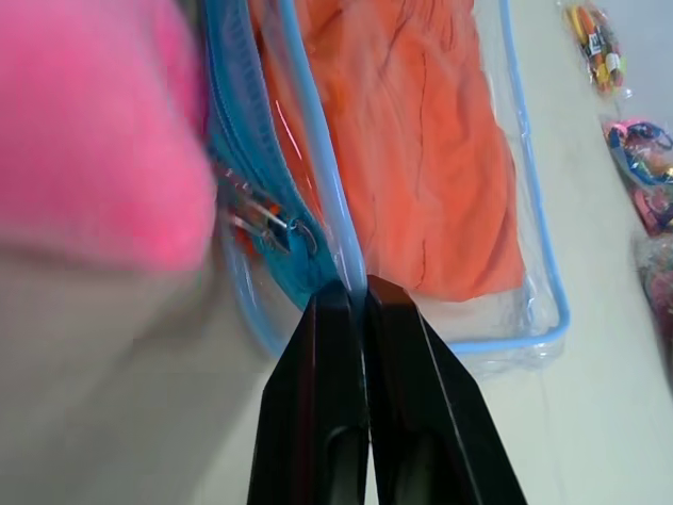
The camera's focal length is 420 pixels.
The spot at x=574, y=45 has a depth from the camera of 0.497 meters.
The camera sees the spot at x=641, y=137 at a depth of 0.492 meters.
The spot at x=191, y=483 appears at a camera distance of 0.088 meters.
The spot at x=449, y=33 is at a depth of 0.181 meters.
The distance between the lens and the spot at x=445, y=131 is 0.164 meters.
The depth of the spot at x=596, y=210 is 0.360 meters.
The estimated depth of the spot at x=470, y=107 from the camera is 0.177 meters.
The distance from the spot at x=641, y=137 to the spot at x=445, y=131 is 0.463 meters.
